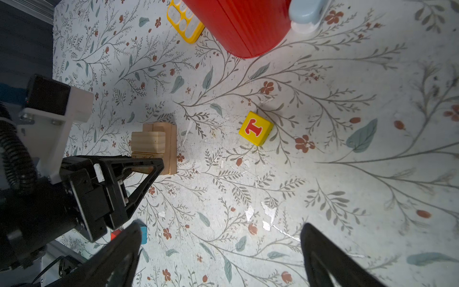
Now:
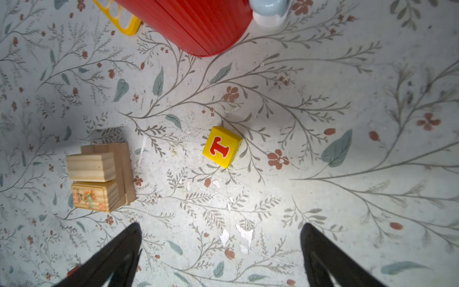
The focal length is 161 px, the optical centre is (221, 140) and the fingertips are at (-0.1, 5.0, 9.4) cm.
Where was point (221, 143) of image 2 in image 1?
[255, 124]
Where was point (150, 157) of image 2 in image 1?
[193, 138]
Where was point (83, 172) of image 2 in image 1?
[142, 145]
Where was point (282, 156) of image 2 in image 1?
[309, 141]
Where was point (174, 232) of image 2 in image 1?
[205, 205]
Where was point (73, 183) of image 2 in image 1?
[133, 152]
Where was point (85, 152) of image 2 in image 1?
[146, 130]
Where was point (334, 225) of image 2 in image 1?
[356, 209]
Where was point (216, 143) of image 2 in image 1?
[251, 124]
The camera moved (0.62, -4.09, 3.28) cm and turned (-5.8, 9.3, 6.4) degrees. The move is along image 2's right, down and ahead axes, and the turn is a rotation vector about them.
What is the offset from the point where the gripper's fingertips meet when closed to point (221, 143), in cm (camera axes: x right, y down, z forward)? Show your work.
Match in image 1: (255, 124)
Lens distortion: small
With the camera's turn undone = (255, 124) rotated by (5.8, -9.3, -6.4) degrees = (226, 106)
Shift in y = 106 - 143 = -37 px
Pixels from centre = 106 - 140 = -34 px
Depth = (focal length * move down - pixels from centre * move ahead) / shift = (161 * (-4.09) - (-34) * 3.28) / (-37) = (-658.49 - (-111.52)) / (-37) = -546.97 / (-37) = 14.8 cm
Right of the camera = (x - centre x) * depth / focal length = (221 - 221) * 14.8 / 161 = 0.0 cm
Down from the camera = (y - centre y) * depth / focal length = (143 - 140) * 14.8 / 161 = 0.3 cm
From the fingertips = (right, down, depth) - fingertips = (0.0, 0.3, 14.8) - (-0.1, 5.0, 9.4) = (0.1, -4.7, 5.4) cm
Would closing now pinch that exact spot? no
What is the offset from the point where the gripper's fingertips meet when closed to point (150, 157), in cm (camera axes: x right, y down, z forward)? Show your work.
Match in image 1: (193, 138)
Lens distortion: small
With the camera's turn undone = (193, 138) rotated by (5.8, -9.3, -6.4) degrees = (164, 126)
Shift in y = 126 - 157 = -31 px
Pixels from centre = 126 - 140 = -14 px
Depth = (focal length * move down - pixels from centre * move ahead) / shift = (161 * (-4.09) - (-14) * 3.28) / (-31) = (-658.49 - (-45.92)) / (-31) = -612.57 / (-31) = 19.8 cm
Right of the camera = (x - centre x) * depth / focal length = (150 - 221) * 19.8 / 161 = -8.7 cm
Down from the camera = (y - centre y) * depth / focal length = (157 - 140) * 19.8 / 161 = 2.1 cm
From the fingertips = (right, down, depth) - fingertips = (-8.7, 2.1, 19.8) - (-0.1, 5.0, 9.4) = (-8.6, -2.9, 10.4) cm
Would closing now pinch that exact spot? no
